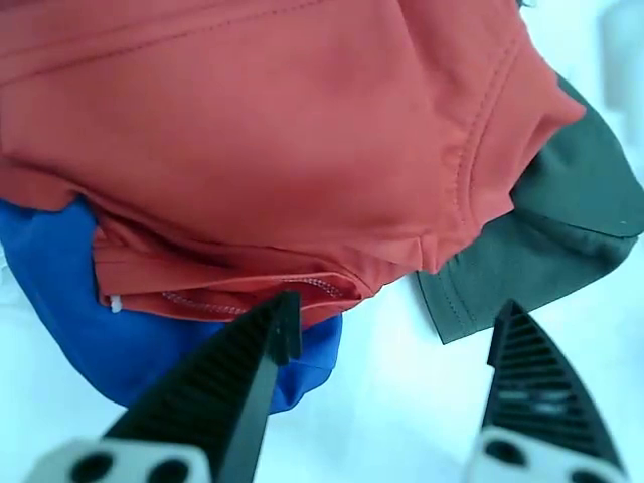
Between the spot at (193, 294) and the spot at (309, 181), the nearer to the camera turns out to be the spot at (309, 181).
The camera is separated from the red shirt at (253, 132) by 14 cm.
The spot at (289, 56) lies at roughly 13 cm from the camera.
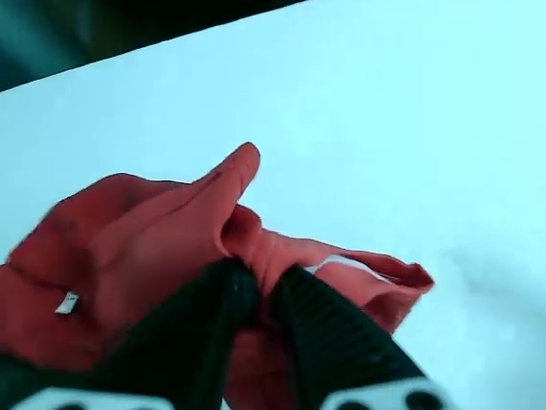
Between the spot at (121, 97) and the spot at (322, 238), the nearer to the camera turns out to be the spot at (322, 238).
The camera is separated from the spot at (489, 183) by 36 cm.
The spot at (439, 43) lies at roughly 42 cm from the camera.
